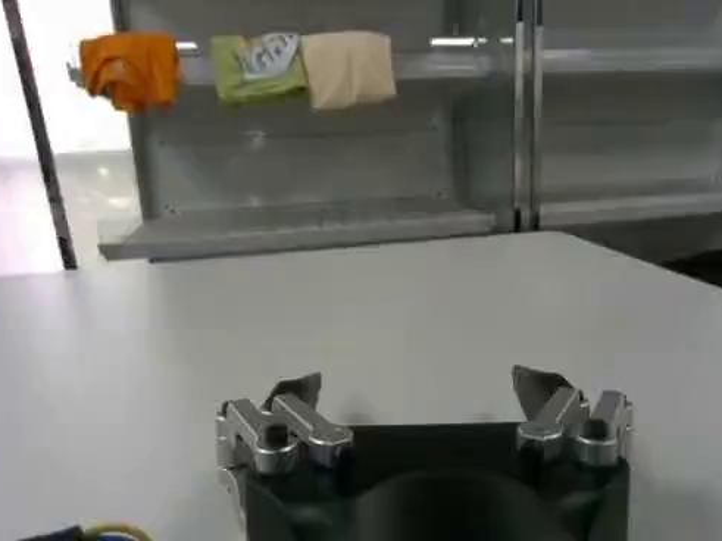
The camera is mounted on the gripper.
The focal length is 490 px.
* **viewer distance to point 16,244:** 1725 mm
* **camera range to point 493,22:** 1122 mm
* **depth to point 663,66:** 1154 mm
